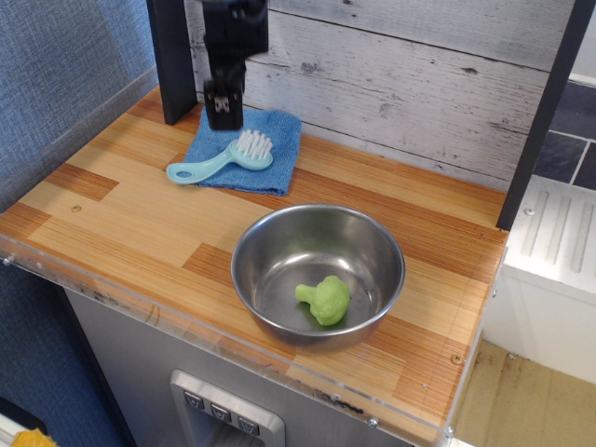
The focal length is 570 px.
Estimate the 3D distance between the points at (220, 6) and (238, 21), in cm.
1.8
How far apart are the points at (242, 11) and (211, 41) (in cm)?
3.4
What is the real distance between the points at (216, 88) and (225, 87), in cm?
0.7
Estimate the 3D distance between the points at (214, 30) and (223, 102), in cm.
5.4
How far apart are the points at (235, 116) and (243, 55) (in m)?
0.05
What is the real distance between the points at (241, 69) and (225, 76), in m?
0.09
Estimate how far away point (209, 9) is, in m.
0.41
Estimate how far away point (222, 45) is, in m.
0.43
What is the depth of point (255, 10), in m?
0.41
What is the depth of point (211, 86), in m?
0.43
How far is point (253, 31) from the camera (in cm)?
42.4
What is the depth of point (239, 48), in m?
0.43
